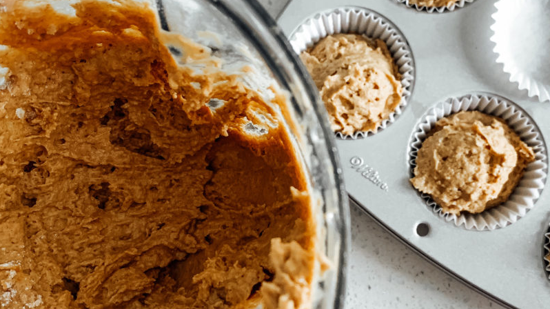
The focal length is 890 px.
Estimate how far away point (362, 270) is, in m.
0.427
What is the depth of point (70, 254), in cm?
34.4
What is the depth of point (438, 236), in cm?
40.8
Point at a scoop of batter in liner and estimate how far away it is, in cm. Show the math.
Position in the image: (470, 163)
Endpoints: (411, 182), (525, 144)
Apparent span = √((525 - 411)² + (182 - 144)²) = 120 px
True span ≈ 5.5 cm
Distance = focal length · true span / apparent span = 890 · 5.5 / 120 = 40.8 cm
